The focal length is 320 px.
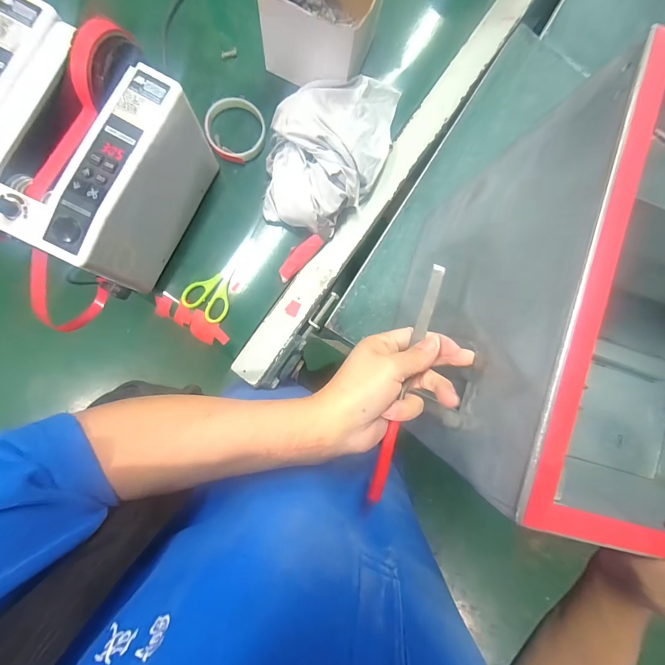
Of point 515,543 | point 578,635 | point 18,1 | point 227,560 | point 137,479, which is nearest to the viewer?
point 227,560

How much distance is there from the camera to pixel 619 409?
53.4cm

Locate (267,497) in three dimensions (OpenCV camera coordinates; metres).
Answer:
(-0.043, 0.109, 0.209)

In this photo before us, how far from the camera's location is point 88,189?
0.975ft

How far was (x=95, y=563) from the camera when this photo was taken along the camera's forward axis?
172 millimetres

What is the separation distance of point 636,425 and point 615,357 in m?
0.12

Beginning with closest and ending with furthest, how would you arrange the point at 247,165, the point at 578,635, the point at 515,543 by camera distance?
the point at 578,635, the point at 247,165, the point at 515,543

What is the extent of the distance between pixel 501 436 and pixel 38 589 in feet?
0.85

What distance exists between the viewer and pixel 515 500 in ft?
0.59

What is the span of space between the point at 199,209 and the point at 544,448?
0.47 m

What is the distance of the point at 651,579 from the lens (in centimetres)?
18.7

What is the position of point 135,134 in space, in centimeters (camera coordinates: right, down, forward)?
(-19.2, -19.2, 30.7)

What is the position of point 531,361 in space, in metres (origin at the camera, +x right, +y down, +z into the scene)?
(0.126, 0.018, 0.200)

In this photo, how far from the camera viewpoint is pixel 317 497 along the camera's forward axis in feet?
0.70

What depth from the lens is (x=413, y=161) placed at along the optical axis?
0.48 meters

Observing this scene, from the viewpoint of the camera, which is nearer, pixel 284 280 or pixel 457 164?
pixel 284 280

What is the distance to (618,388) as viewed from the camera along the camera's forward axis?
53.5 centimetres

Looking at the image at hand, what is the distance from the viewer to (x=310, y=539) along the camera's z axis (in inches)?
7.04

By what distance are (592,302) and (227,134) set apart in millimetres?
489

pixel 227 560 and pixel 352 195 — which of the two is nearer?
pixel 227 560

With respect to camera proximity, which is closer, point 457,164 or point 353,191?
point 353,191

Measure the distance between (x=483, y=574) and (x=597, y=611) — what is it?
134.9cm

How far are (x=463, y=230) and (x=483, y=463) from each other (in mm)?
243
